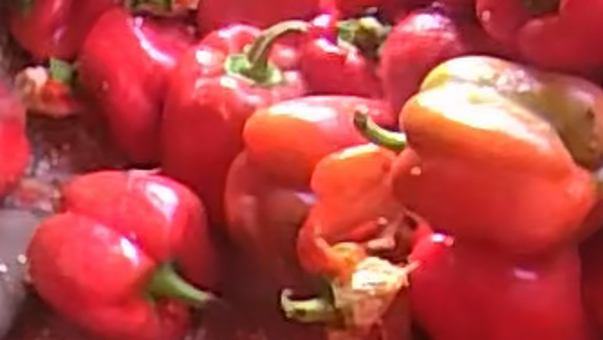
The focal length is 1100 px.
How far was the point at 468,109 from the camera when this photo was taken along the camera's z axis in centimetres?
48.7

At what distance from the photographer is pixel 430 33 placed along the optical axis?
0.586 m

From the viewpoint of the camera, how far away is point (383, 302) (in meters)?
0.555

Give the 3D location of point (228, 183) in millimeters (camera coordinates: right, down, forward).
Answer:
(-41, 7, 617)

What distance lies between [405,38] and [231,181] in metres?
0.124

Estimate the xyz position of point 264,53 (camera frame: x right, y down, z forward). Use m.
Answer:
(-0.022, -0.068, 0.640)

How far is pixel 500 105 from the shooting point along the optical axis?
0.488 meters

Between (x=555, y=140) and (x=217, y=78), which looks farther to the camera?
(x=217, y=78)

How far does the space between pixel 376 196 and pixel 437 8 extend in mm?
104

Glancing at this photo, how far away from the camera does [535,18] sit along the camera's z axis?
491mm

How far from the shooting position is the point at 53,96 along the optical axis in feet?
2.371

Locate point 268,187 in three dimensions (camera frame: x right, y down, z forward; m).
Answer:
(-0.018, 0.009, 0.601)

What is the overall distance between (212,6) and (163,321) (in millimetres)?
201

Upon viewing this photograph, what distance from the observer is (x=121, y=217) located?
60.5 centimetres

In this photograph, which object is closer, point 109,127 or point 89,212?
point 89,212

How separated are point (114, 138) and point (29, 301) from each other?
0.122 m

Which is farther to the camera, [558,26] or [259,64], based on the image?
[259,64]

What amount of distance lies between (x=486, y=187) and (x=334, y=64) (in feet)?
0.600

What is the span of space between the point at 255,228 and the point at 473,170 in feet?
0.577

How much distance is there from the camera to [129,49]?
27.25 inches

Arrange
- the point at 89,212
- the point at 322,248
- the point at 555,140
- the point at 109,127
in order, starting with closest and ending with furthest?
the point at 555,140 < the point at 322,248 < the point at 89,212 < the point at 109,127

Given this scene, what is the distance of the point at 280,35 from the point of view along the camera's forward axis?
630mm

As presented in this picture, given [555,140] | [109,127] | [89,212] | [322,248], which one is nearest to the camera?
[555,140]
